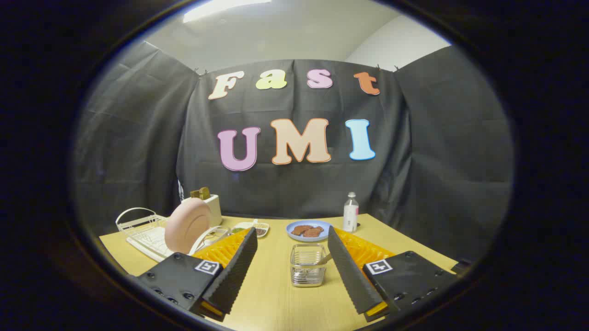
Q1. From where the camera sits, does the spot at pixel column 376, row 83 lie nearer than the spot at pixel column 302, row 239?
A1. no

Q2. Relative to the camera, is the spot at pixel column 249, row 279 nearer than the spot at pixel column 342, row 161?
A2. yes

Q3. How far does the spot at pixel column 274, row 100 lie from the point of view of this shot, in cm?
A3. 92.1

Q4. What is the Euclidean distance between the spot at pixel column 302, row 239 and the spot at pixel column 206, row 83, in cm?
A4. 148.1

